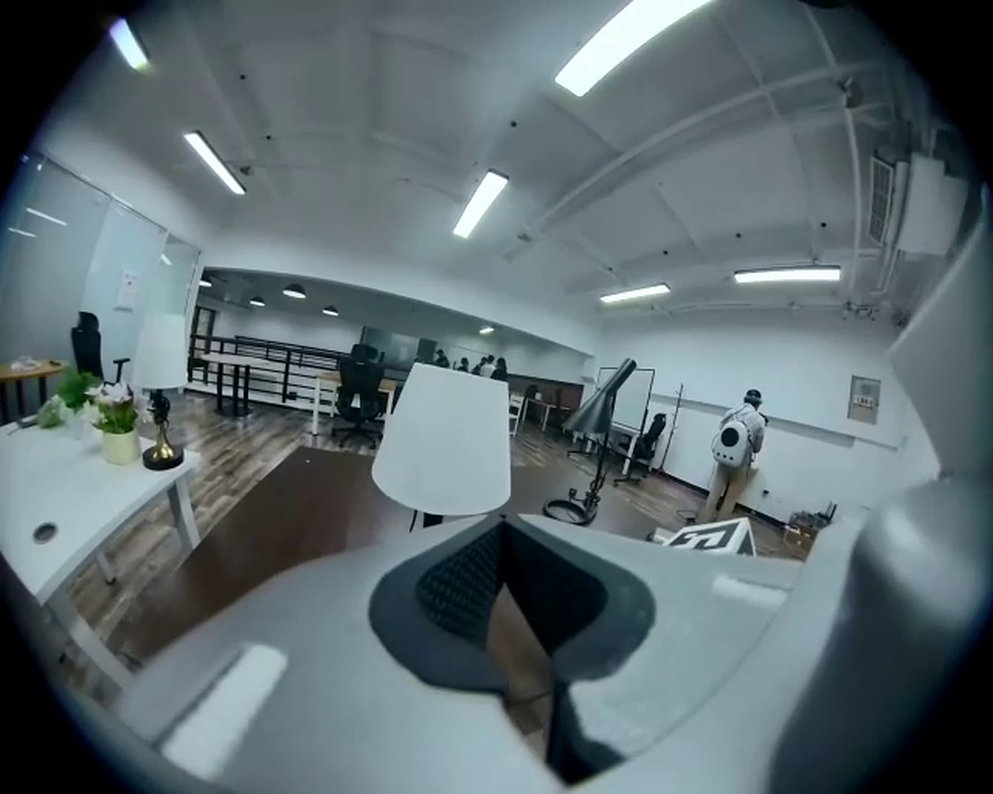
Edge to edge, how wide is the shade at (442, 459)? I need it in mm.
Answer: 176
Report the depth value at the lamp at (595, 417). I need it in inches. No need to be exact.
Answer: 25
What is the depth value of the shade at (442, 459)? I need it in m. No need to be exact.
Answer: 0.27
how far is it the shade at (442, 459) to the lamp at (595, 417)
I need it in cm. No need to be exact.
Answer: 51
